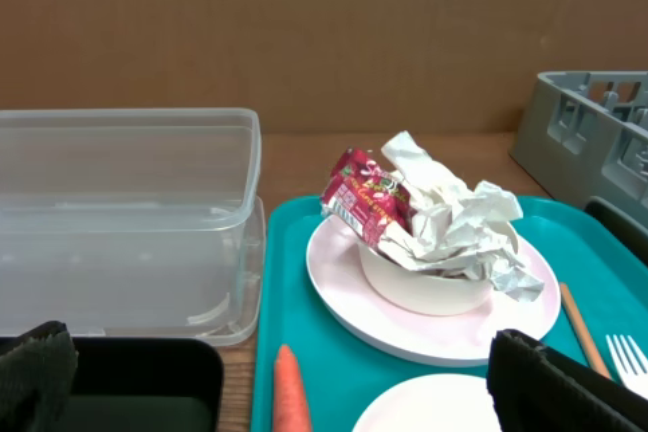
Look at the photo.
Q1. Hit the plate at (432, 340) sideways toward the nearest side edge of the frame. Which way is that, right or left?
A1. right

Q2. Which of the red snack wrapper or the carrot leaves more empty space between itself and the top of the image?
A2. the carrot

